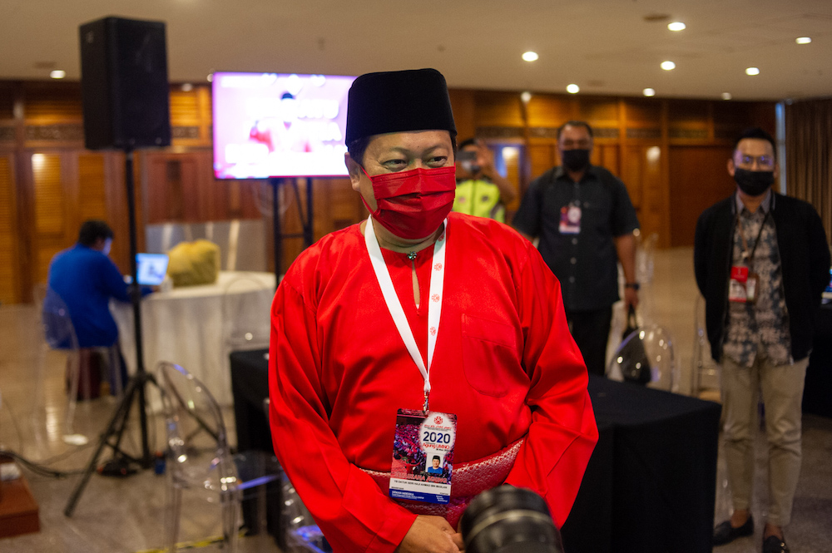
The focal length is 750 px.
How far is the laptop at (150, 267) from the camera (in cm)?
530.1
